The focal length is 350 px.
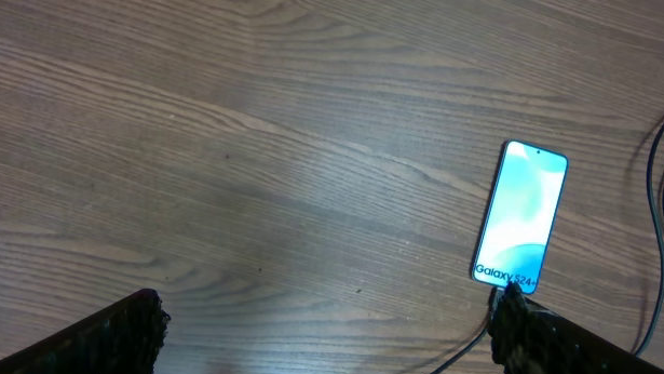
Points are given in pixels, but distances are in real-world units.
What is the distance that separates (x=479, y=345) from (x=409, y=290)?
10.1 cm

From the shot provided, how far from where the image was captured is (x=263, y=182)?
1.174 ft

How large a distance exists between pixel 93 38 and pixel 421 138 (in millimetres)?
346

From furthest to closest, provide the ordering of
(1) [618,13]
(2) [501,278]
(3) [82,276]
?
(1) [618,13], (2) [501,278], (3) [82,276]

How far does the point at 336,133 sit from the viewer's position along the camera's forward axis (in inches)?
14.40

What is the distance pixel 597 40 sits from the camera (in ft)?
1.302

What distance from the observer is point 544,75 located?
390 mm

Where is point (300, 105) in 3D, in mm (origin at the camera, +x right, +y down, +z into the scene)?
(-32, -84, 362)

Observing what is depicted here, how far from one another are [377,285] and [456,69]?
0.813 ft

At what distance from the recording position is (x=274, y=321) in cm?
35.8

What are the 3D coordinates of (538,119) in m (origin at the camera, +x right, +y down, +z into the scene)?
(0.231, -0.076, 0.389)

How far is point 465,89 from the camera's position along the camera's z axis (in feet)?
1.249

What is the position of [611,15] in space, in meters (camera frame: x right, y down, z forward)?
(0.324, -0.198, 0.399)

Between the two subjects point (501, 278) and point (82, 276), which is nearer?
point (82, 276)

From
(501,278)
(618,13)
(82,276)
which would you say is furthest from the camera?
(618,13)

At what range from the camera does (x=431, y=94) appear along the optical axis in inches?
14.83

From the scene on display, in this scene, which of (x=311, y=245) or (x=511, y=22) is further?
(x=511, y=22)

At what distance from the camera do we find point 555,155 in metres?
0.381

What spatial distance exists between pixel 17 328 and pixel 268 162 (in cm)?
28.4

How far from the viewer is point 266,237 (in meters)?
0.357

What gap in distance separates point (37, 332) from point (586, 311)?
0.575m

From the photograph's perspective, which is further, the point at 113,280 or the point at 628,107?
the point at 628,107

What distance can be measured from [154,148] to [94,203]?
0.078 meters
